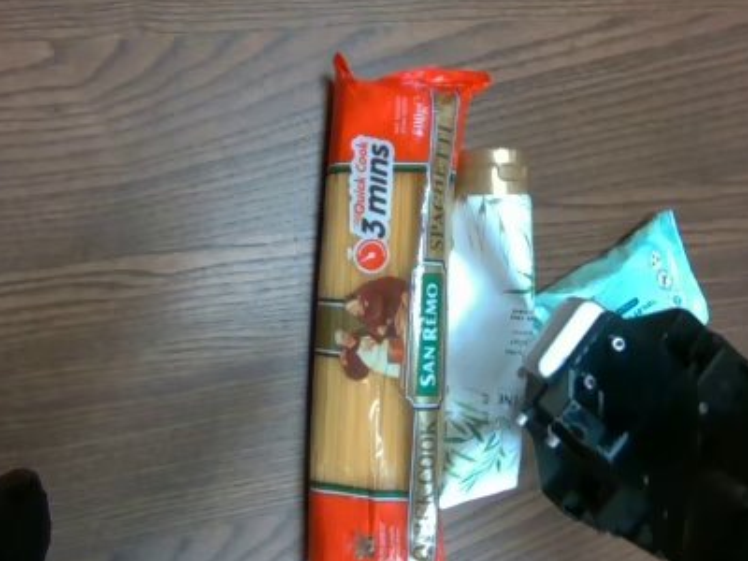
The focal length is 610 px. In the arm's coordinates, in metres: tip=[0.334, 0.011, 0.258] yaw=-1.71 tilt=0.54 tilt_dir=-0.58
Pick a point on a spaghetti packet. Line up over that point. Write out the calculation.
Spaghetti packet: pixel (401, 111)
Spot straight below the gripper: (240, 357)
Error right in the picture: about 0.082 m
Error up in the picture: about 0.138 m
Picture right, in the arm's axes = (cos(yaw), sin(yaw)) = (cos(-1.71), sin(-1.71)) = (-0.139, -0.990)
Picture up, in the arm's axes = (-sin(yaw), cos(yaw)) = (0.990, -0.139)
Move = error right * picture right + error up * picture up = 0.082 * (-0.139, -0.990) + 0.138 * (0.990, -0.139) = (0.125, -0.100) m
Goal = tip + move = (0.334, 0.011) + (0.125, -0.100) = (0.459, -0.089) m
Length of the move = sqrt(0.125^2 + (-0.100)^2) = 0.160 m
Already lined up (within 0.02 m)? 0.160 >= 0.02, so no
